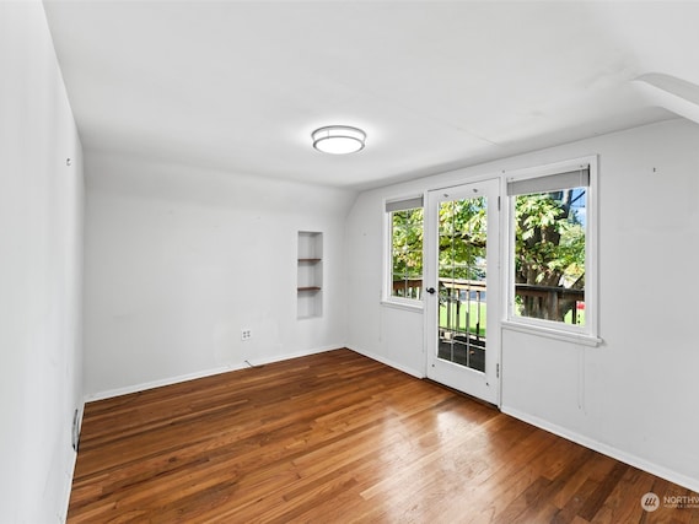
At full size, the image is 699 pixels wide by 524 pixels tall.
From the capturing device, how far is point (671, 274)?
225 centimetres

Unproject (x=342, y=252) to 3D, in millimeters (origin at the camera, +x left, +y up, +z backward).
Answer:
(116, 146, -5050)

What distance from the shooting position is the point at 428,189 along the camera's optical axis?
12.5ft

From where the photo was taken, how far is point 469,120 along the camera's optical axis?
2.26 m

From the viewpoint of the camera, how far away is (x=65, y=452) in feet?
6.16

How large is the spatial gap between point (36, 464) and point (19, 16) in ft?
4.68

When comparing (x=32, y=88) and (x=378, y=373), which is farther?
(x=378, y=373)

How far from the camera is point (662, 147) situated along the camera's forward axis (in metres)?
2.27

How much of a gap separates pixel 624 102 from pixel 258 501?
3.10 meters

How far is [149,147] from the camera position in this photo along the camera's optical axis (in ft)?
9.04

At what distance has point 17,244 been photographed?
0.94 m

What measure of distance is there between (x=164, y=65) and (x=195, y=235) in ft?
8.13

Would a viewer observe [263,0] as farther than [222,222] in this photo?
No

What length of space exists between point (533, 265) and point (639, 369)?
3.35 ft

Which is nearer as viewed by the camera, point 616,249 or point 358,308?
point 616,249

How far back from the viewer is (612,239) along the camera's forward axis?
8.19 ft

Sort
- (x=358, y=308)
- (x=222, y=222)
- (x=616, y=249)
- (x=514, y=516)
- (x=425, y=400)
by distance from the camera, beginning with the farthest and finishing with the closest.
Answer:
(x=358, y=308), (x=222, y=222), (x=425, y=400), (x=616, y=249), (x=514, y=516)

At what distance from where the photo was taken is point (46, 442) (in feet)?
4.33

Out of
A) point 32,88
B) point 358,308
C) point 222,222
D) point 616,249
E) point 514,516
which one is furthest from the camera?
point 358,308

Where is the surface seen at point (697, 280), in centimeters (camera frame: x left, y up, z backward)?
(-214, -11, -216)

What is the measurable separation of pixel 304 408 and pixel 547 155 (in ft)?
9.91

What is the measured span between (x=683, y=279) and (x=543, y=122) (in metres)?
1.32

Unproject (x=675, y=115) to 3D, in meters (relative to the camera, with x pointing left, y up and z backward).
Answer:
(-2.03, 0.91, -2.18)
